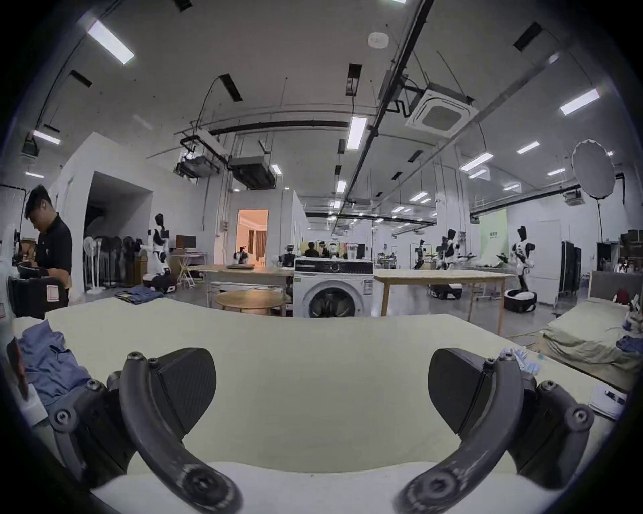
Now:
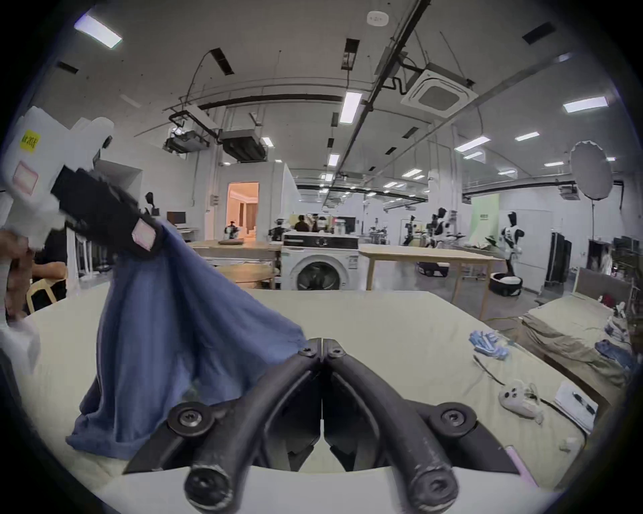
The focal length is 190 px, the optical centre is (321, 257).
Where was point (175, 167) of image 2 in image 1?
[186, 191]
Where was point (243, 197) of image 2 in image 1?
[253, 224]
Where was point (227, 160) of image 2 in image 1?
[237, 186]
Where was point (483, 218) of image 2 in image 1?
[493, 236]
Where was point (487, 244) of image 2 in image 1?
[499, 262]
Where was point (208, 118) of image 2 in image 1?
[218, 144]
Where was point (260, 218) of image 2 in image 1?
[269, 245]
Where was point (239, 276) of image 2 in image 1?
[249, 302]
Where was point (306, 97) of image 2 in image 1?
[313, 124]
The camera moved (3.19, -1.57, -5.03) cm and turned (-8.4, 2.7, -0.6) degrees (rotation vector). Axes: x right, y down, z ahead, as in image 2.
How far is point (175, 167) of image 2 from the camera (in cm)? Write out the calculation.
In image 1: (186, 191)
Lens distortion: too large to triangulate
Estimated depth ≈ 417.8 cm
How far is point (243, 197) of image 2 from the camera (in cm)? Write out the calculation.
In image 1: (253, 224)
Lens distortion: small
Without the rotation = (253, 224) rotated by (8.4, -2.7, 0.6) degrees = (240, 193)
Disparity in y = 193 - 197 = -4 px, too small to triangulate
Estimated depth ≈ 626.2 cm
